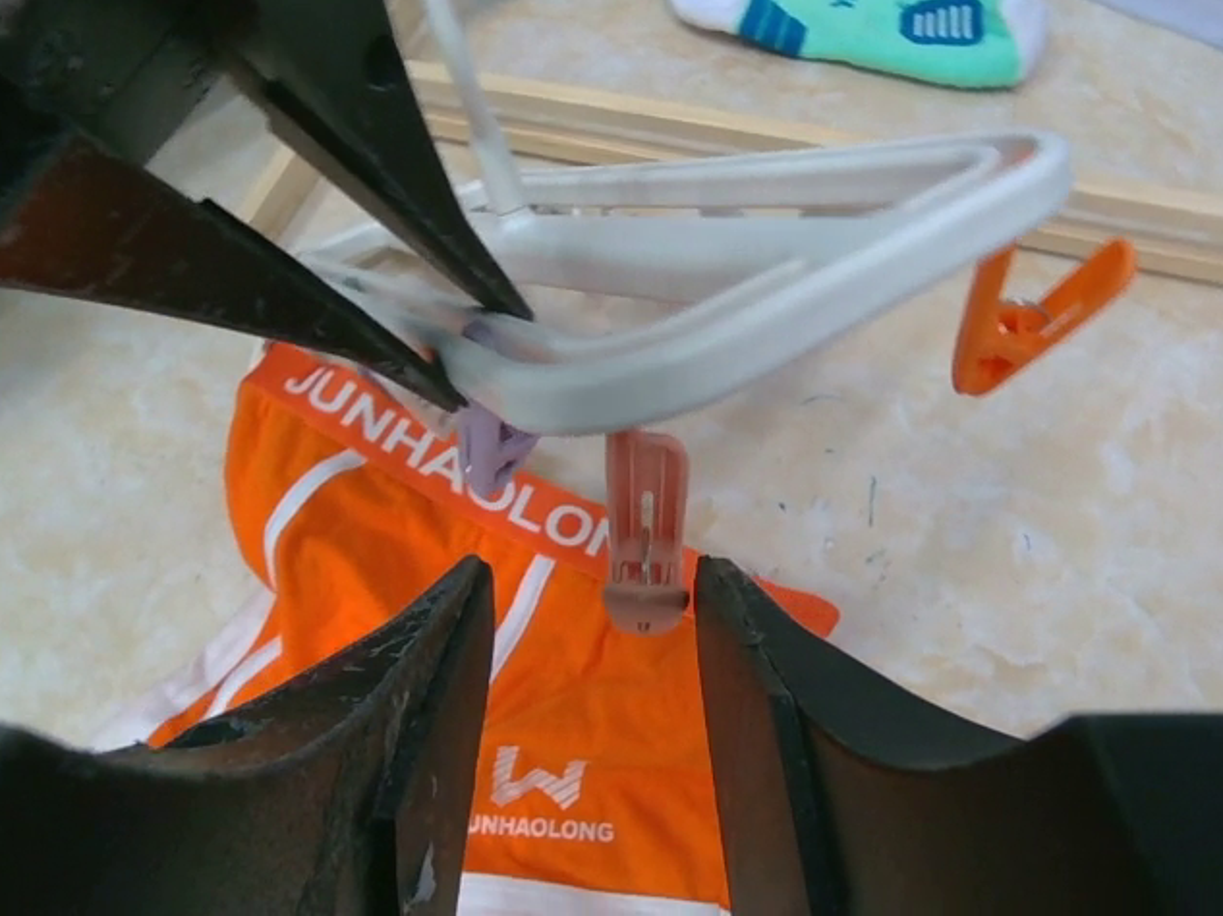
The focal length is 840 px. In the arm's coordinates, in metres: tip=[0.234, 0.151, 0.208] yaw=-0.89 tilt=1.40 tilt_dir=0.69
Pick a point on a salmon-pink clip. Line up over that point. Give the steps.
Salmon-pink clip: pixel (646, 457)
Where the gripper would land: (633, 771)
Error right in the image ≈ 0.009 m
Error up in the image ≈ 0.022 m
Image right, in the arm's axes = (cos(yaw), sin(yaw)) = (cos(-0.89), sin(-0.89)) = (0.629, -0.777)
Image up, in the arm's axes = (-sin(yaw), cos(yaw)) = (0.777, 0.629)
Move = error right * image right + error up * image up = 0.009 * (0.629, -0.777) + 0.022 * (0.777, 0.629) = (0.023, 0.007) m
Goal = tip + move = (0.234, 0.151) + (0.023, 0.007) = (0.257, 0.158) m
Length of the move = sqrt(0.023^2 + 0.007^2) = 0.024 m
Lined up already (within 0.02 m)? 0.024 >= 0.02, so no
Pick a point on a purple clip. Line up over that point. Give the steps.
Purple clip: pixel (497, 447)
Where the gripper would land: (633, 771)
Error right in the image ≈ -0.032 m
Error up in the image ≈ 0.059 m
Image right, in the arm's axes = (cos(yaw), sin(yaw)) = (cos(-0.89), sin(-0.89)) = (0.629, -0.777)
Image up, in the arm's axes = (-sin(yaw), cos(yaw)) = (0.777, 0.629)
Move = error right * image right + error up * image up = -0.032 * (0.629, -0.777) + 0.059 * (0.777, 0.629) = (0.026, 0.062) m
Goal = tip + move = (0.234, 0.151) + (0.026, 0.062) = (0.260, 0.213) m
Length of the move = sqrt(0.026^2 + 0.062^2) = 0.067 m
Lined up already (within 0.02 m)? 0.067 >= 0.02, so no
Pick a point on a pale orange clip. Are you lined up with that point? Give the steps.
Pale orange clip: pixel (1009, 331)
Where the gripper would land: (633, 771)
Error right in the image ≈ 0.099 m
Error up in the image ≈ 0.073 m
Image right, in the arm's axes = (cos(yaw), sin(yaw)) = (cos(-0.89), sin(-0.89)) = (0.629, -0.777)
Image up, in the arm's axes = (-sin(yaw), cos(yaw)) = (0.777, 0.629)
Move = error right * image right + error up * image up = 0.099 * (0.629, -0.777) + 0.073 * (0.777, 0.629) = (0.119, -0.031) m
Goal = tip + move = (0.234, 0.151) + (0.119, -0.031) = (0.353, 0.120) m
Length of the move = sqrt(0.119^2 + (-0.031)^2) = 0.123 m
Lined up (within 0.02 m)? 0.123 >= 0.02, so no
